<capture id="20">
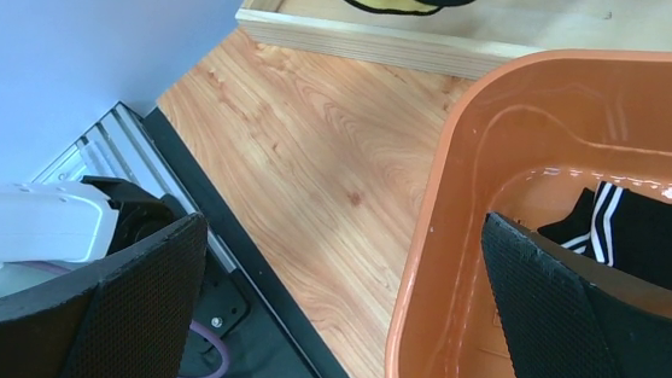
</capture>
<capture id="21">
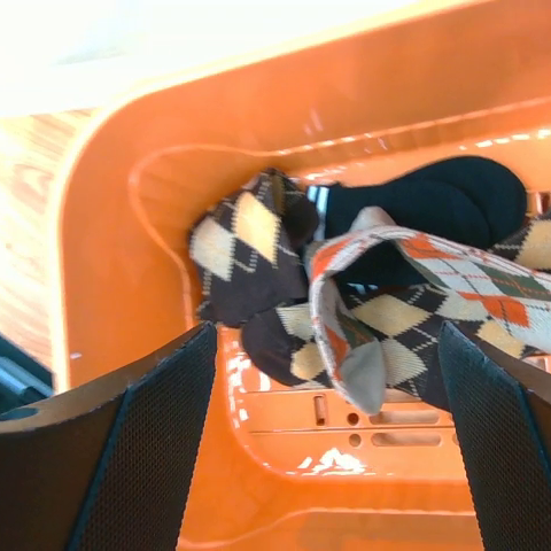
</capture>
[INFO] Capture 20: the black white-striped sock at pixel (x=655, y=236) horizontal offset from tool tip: Right 23.9 centimetres.
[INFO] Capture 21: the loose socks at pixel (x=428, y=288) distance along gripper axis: 11.5 centimetres.
